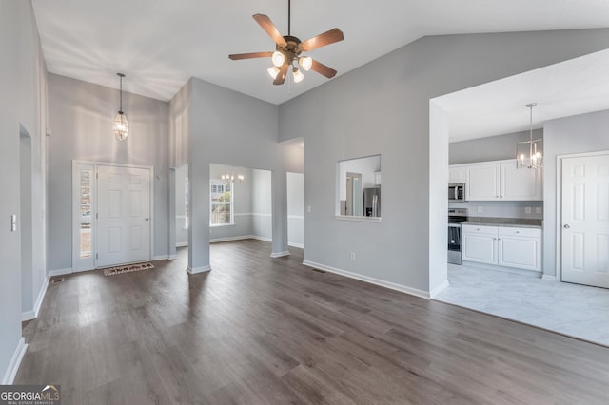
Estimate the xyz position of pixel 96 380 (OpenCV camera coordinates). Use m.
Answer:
(-1.58, 1.35, 1.91)

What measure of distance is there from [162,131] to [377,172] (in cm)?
553

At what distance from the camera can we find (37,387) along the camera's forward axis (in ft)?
5.98

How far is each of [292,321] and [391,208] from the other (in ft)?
7.16

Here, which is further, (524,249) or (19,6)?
(524,249)

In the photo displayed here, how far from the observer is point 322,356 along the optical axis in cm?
222

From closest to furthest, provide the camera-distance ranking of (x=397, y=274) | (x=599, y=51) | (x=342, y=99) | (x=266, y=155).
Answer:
(x=599, y=51) < (x=397, y=274) < (x=342, y=99) < (x=266, y=155)

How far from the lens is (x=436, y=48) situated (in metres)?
3.36

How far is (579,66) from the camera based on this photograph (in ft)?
8.40

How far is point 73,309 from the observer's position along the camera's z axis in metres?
3.19

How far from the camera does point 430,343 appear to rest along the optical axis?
7.90 ft

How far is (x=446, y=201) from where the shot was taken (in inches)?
156

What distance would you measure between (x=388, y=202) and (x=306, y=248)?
2128 mm

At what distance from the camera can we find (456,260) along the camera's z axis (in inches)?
209

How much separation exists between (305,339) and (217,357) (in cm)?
82

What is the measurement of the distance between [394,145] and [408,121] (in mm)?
392

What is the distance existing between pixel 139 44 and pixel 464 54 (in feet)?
14.5

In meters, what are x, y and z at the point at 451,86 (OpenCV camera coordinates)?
(1.89, -1.50, 3.23)

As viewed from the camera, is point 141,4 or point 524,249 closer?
point 141,4

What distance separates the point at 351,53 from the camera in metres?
3.86

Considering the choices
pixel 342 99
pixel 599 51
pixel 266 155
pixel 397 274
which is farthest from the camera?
pixel 266 155

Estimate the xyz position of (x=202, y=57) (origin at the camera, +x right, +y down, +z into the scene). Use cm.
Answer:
(-162, -230, 399)

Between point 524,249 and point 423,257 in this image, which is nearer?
point 423,257
